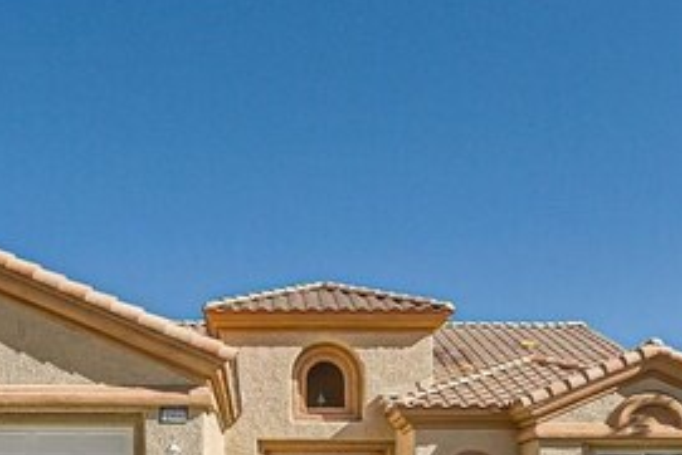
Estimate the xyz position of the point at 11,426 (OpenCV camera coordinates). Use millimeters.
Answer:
(-4706, 2832, 14245)

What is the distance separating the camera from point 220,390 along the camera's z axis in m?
15.7

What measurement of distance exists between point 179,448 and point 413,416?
302 inches

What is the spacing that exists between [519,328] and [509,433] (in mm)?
7893

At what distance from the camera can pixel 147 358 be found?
14320mm

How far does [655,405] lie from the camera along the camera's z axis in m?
19.1

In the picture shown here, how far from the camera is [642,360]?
62.8 feet

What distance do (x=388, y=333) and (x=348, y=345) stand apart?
3.16 ft

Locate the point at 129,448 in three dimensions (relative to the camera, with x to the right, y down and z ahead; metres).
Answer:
(-3.03, 3.17, 14.39)

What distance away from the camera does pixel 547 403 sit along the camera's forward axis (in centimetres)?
1913

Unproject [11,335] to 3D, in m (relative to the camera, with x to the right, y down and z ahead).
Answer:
(-4.65, 1.52, 14.17)

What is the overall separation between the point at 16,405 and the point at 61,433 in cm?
81

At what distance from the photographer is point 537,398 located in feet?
63.2

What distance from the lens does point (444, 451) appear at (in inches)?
823

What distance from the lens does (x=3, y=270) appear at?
14127 millimetres

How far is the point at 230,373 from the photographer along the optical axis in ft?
54.2
